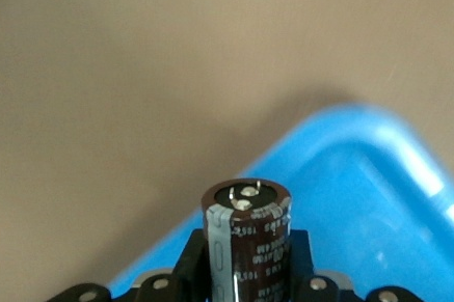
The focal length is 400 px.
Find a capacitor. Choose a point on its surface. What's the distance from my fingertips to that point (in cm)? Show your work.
Where the fingertips would meet: at (249, 267), depth ~ 16.4 cm
Capacitor: at (247, 256), depth ~ 12.5 cm
Ahead = object depth - fingertip depth = 12.5 - 16.4 = -3.9 cm
Right of the fingertips ~ 0.2 cm
Down from the fingertips ~ -1.8 cm
Distance = sqrt(ahead**2 + right**2 + down**2) = sqrt((-3.9)**2 + 0.2**2 + (-1.8)**2) = 4.3 cm
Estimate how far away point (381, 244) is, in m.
0.21
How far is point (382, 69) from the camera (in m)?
0.21
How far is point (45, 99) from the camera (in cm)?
21.0
